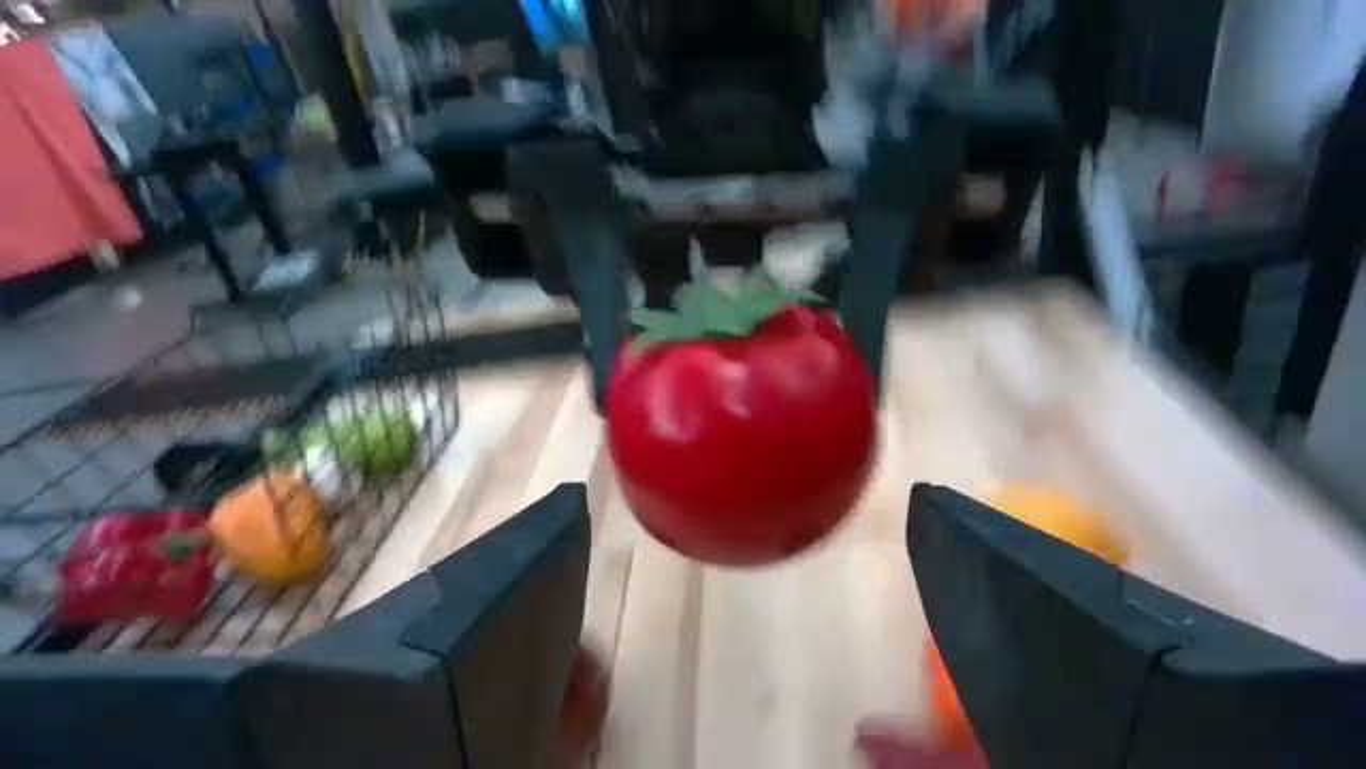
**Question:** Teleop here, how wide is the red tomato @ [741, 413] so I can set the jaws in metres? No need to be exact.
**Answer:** 0.06 meters

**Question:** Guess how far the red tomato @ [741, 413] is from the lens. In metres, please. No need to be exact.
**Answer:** 0.14 meters

